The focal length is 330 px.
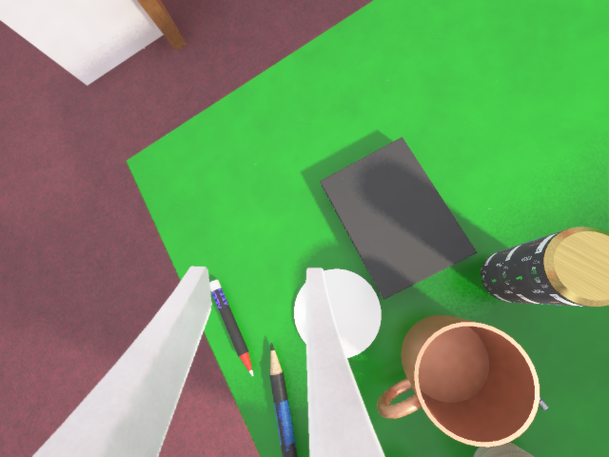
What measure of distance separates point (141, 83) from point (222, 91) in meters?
0.450

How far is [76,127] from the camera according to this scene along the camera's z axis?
1.666 m

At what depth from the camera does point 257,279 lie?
1.278ft

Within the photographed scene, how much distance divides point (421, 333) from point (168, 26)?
5.794 ft

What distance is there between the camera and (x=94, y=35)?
151.8 centimetres

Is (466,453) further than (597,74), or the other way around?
(597,74)

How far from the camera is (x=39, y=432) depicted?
137.8 centimetres

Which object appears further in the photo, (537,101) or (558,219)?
(537,101)

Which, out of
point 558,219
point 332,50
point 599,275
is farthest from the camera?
point 332,50

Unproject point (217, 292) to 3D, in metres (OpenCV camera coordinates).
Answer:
(-0.102, 0.075, 0.382)

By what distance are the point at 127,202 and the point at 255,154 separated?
1.338 metres

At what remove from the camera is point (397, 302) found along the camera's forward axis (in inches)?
14.04

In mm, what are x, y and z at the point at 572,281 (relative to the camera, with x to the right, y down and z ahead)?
(175, 34, 213)

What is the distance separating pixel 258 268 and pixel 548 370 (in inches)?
12.46

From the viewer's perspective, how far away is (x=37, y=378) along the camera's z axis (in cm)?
142.9

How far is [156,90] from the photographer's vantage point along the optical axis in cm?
162.1

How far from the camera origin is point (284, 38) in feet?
5.079

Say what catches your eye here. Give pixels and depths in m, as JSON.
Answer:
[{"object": "can", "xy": [552, 269], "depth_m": 0.218}, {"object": "mug", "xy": [465, 381], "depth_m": 0.327}, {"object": "coaster", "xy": [347, 309], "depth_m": 0.360}, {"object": "box", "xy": [396, 218], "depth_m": 0.351}, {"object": "marker", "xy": [230, 324], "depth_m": 0.372}]
